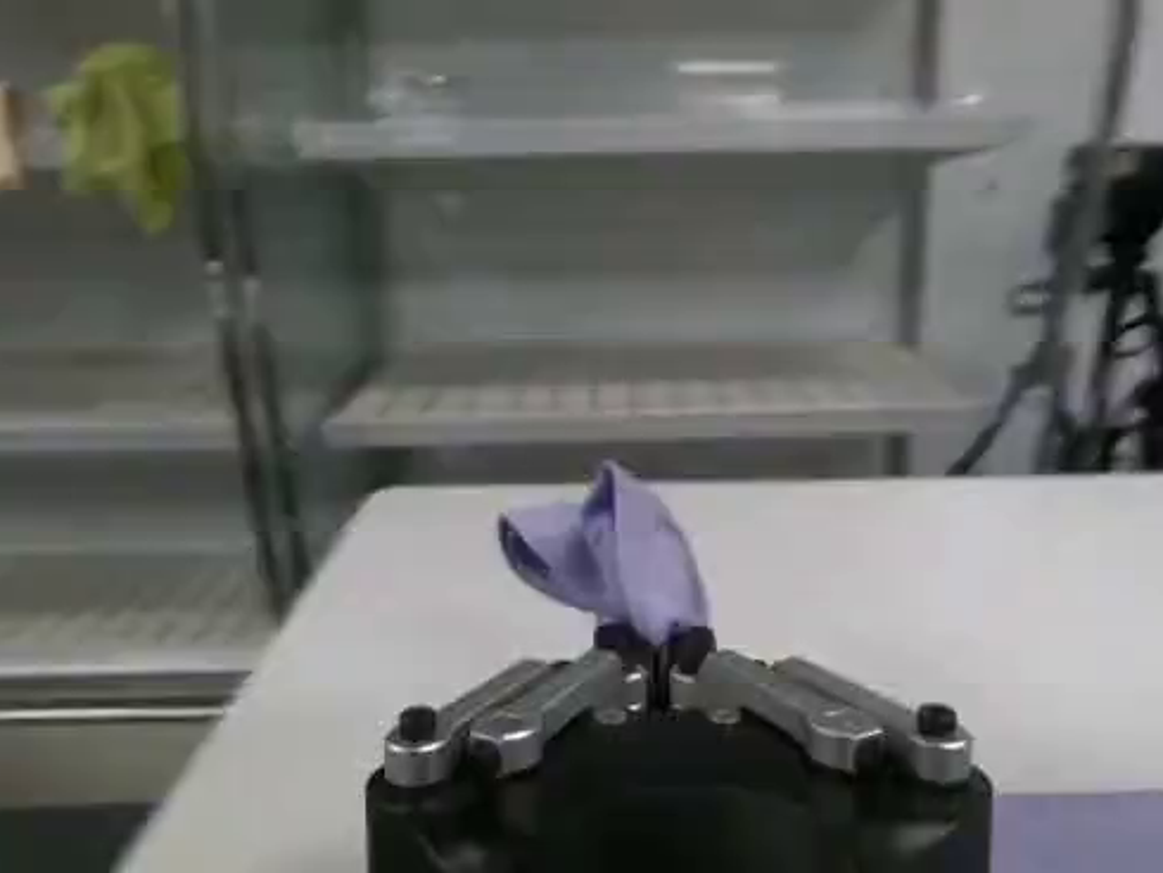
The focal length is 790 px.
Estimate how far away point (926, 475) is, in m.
1.484
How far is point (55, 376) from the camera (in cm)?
125.3
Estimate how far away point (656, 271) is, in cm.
134.7
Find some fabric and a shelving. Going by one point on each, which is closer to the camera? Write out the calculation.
Fabric: at (119, 117), depth ≈ 88.6 cm
Shelving: at (478, 394), depth ≈ 114.3 cm
Depths: 88.6 < 114.3
Closer to the camera: fabric
